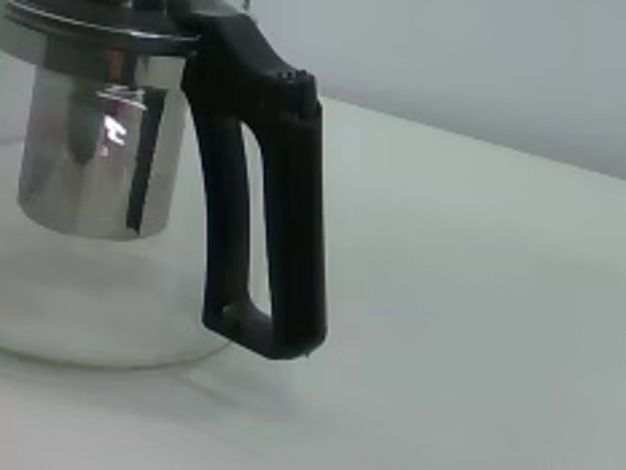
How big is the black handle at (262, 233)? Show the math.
True span ≈ 11.0 cm
Edges: (245, 17), (273, 357)
Span in the image = √((273 − 245)² + (357 − 17)²) = 341 px
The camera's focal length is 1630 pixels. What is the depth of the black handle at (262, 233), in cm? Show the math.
Depth = focal length × true span ÷ span in the image = 1630 × 11.0 ÷ 341 = 52.6 cm
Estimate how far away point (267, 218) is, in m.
0.519
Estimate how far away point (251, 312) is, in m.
0.535
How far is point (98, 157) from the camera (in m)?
0.528
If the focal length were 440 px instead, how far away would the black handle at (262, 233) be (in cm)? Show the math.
Depth = focal length × true span ÷ span in the image = 440 × 11.0 ÷ 341 = 14.2 cm
